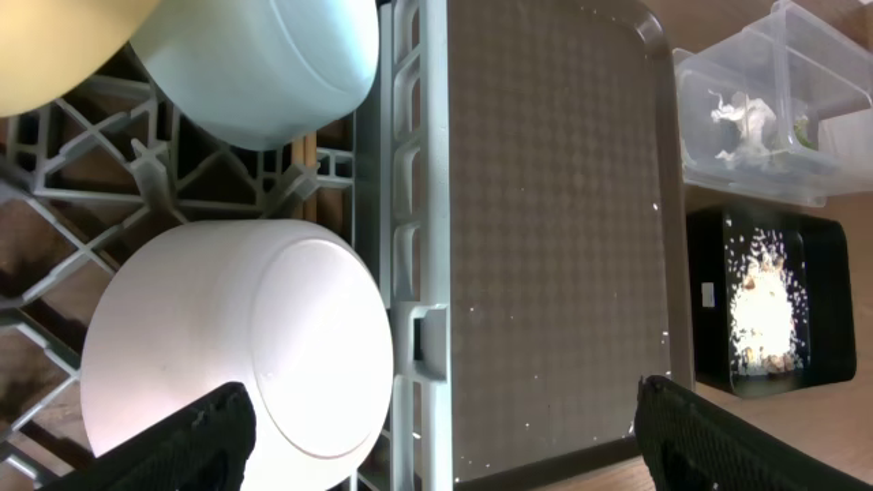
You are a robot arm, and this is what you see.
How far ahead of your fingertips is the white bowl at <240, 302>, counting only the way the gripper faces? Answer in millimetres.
43 millimetres more.
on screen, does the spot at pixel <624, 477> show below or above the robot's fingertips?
The spot at pixel <624, 477> appears below the robot's fingertips in the camera image.
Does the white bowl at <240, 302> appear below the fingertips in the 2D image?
No.
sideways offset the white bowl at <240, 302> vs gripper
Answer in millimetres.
Around 60 millimetres left.
